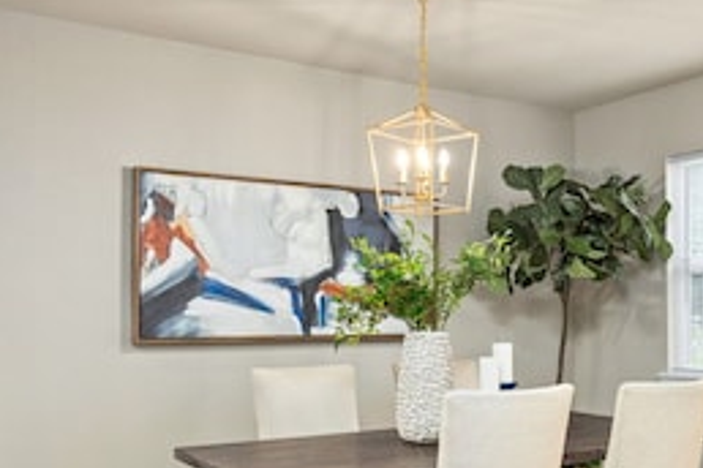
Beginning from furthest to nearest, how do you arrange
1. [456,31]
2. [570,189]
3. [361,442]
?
[570,189] → [456,31] → [361,442]

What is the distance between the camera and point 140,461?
3933 millimetres

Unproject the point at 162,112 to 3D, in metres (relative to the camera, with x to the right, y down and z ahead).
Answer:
(-0.80, -0.52, 4.12)

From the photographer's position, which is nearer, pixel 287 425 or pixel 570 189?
pixel 287 425

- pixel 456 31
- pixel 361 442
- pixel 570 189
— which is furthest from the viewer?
pixel 570 189

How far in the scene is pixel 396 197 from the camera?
453 centimetres

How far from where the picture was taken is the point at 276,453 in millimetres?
2831

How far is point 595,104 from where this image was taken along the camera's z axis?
502 centimetres

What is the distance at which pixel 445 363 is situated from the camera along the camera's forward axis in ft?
9.56

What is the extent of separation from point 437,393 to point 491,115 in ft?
8.05

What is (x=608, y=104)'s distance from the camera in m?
4.94

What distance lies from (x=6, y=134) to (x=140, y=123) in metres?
0.52

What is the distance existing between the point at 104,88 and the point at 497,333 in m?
2.34

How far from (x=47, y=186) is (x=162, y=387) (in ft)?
3.16

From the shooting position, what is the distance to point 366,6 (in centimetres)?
358

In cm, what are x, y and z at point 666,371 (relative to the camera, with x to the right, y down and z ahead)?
(169, 74, 440)

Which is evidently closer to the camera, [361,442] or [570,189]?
[361,442]

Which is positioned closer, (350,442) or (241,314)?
(350,442)

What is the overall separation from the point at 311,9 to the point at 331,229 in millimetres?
1132

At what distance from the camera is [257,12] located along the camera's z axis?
3714mm

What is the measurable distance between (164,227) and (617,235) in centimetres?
218

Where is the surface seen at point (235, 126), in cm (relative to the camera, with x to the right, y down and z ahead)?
(-50, -48, 425)

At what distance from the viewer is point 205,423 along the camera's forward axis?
406 cm
